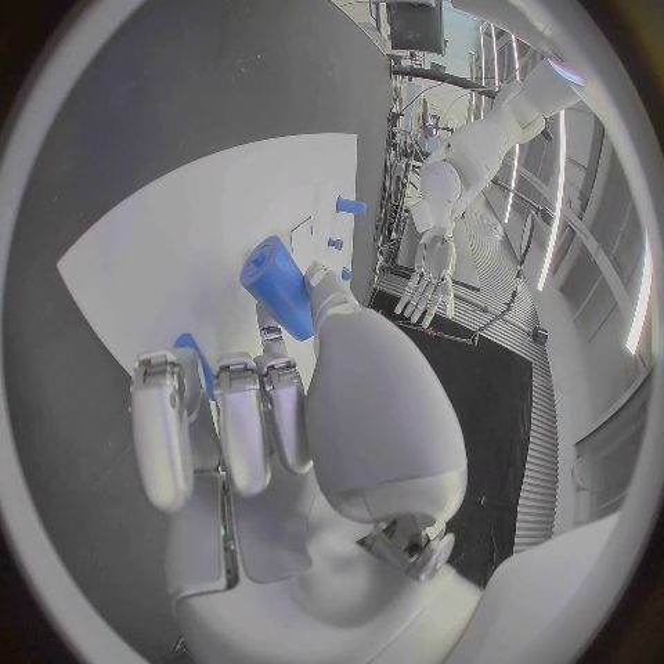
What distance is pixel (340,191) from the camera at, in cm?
Roughly 26.4 centimeters
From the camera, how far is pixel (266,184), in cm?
Roughly 13.5 centimeters
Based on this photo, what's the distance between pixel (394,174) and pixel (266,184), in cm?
Roughly 66.2 centimeters
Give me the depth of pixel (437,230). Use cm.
Roughly 32.1 centimeters
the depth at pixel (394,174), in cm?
Roughly 58.5 centimeters
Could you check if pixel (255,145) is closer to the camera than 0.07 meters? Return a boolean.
False
